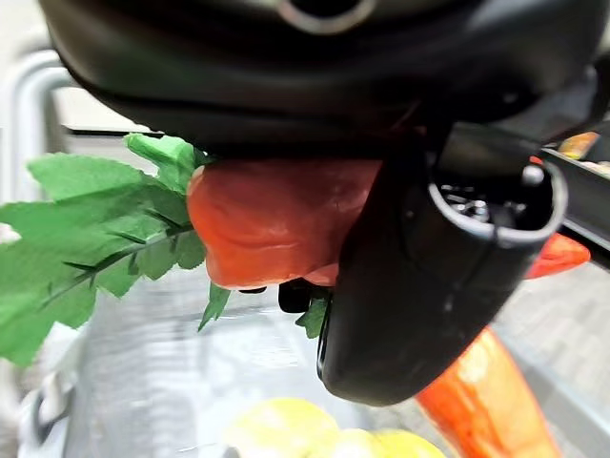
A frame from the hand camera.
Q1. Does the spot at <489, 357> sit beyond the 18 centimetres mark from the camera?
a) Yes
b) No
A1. b)

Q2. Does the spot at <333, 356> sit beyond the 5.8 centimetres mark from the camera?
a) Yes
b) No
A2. a)

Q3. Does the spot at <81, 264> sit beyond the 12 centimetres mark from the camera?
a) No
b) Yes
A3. a)

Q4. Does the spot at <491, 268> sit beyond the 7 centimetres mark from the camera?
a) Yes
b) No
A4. b)

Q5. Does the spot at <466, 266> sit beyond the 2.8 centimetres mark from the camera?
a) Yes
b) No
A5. a)

